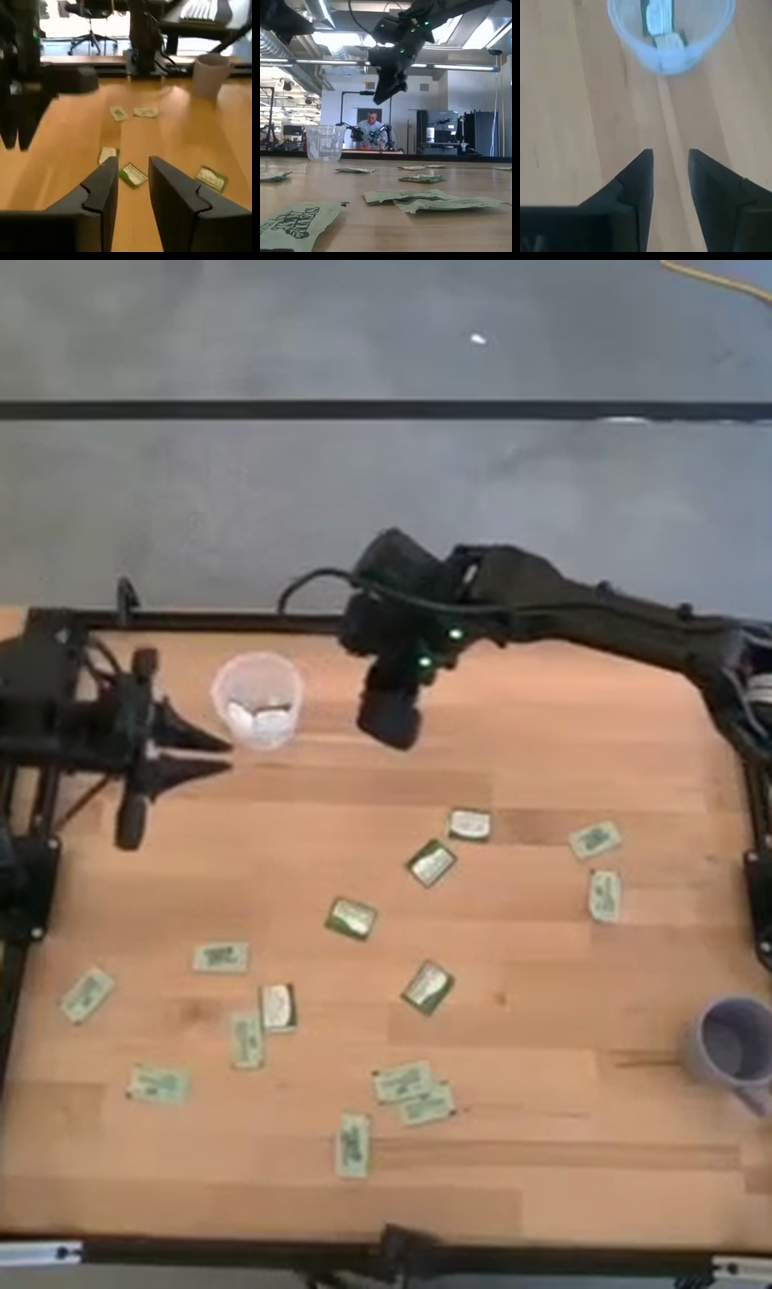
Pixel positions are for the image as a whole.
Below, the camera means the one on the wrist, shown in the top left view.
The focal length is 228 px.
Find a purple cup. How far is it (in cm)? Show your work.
Location: (210, 73)
Edges: (199, 96), (218, 53)
Size in the image = √((218 − 199)² + (96 − 53)²) = 47 px
Physical size ≈ 12.6 cm
Distance from the camera = focal length × physical size / size in the image = 228 × 12.6 / 47 = 61.1 cm
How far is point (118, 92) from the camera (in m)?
0.667
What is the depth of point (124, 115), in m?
0.578
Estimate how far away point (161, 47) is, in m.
0.686
